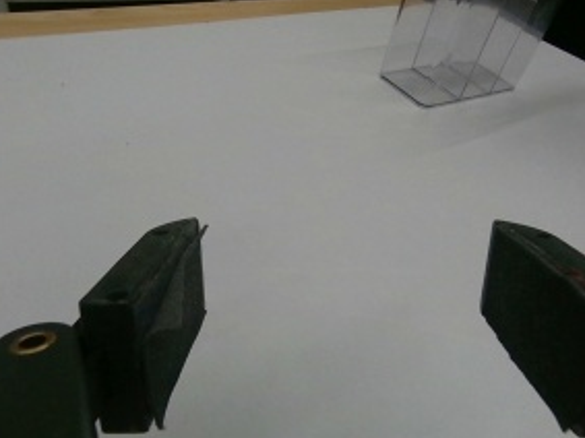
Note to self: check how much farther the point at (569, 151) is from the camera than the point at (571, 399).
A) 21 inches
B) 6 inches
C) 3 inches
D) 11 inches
D
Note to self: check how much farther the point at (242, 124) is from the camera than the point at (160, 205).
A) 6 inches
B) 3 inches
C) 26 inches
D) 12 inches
B
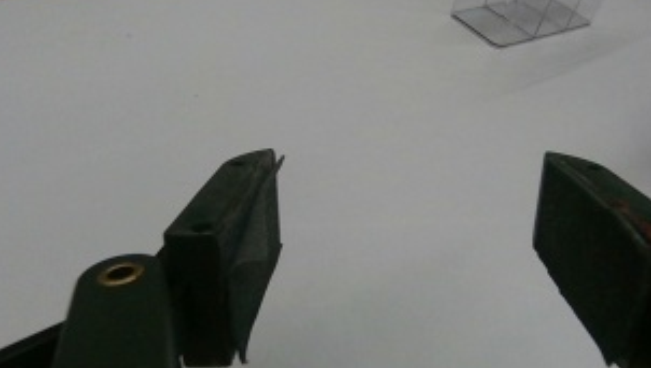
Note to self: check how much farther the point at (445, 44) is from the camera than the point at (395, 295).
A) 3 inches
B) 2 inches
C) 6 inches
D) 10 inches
C
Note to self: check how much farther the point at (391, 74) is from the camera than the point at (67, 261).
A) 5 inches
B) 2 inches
A
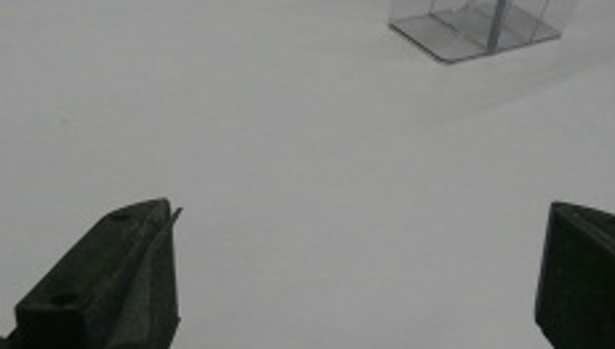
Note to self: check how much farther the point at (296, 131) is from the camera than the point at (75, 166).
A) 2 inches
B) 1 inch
A
